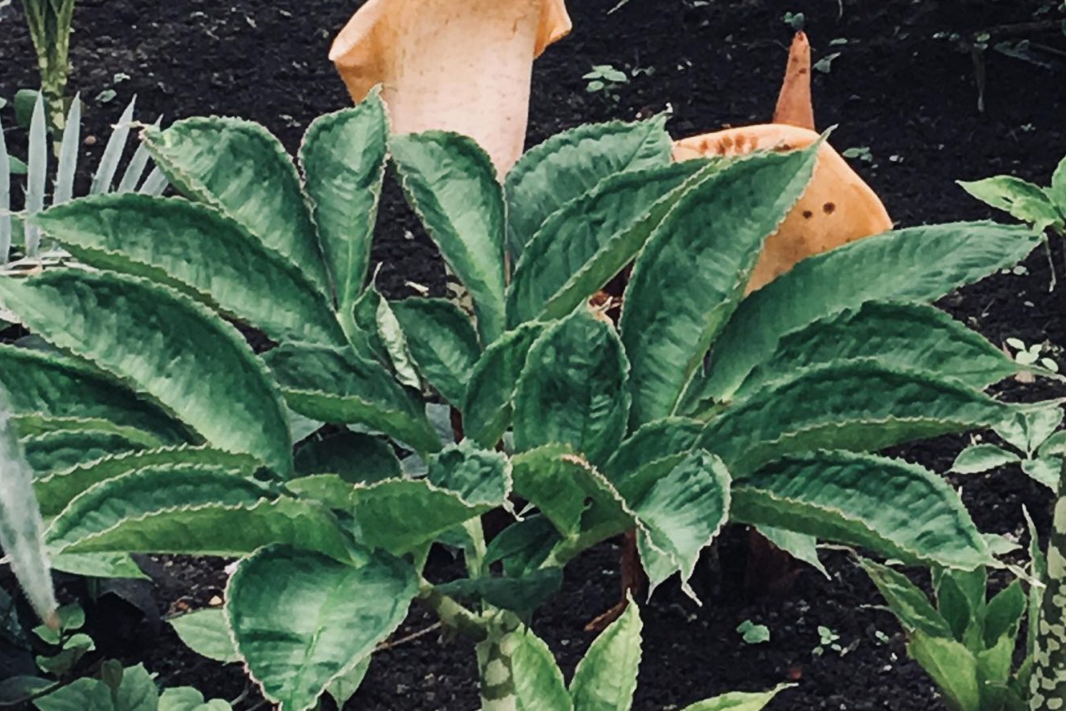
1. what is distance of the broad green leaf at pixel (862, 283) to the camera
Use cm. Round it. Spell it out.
one hundred twelve centimetres
